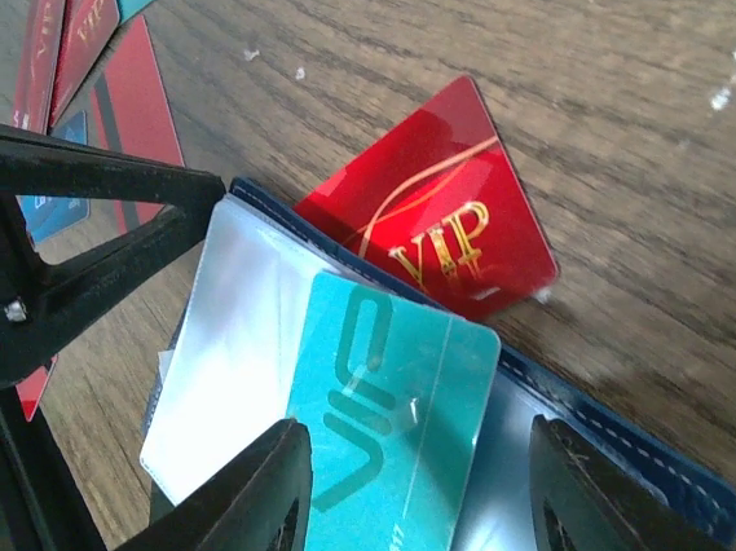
To drag a selection box from the center of the teal VIP card at (x=389, y=393) to the center of the blue card at (x=49, y=215) in top-origin pixel coordinates, would the y displacement be negative or positive? Negative
If the teal VIP card at (x=389, y=393) rolls and bumps the blue card at (x=49, y=215), does the blue card at (x=49, y=215) get pushed left or right as the camera sees it? Left
If the teal VIP card at (x=389, y=393) stays put and the blue card at (x=49, y=215) is nudged so they touch, which way is the blue card at (x=49, y=215) nudged, left or right, as the camera sees it? Right
If you slide a sheet of paper up over the printed photo from its bottom edge, which of the teal VIP card at (x=389, y=393) or the blue card at (x=49, y=215) gets hidden first? The teal VIP card
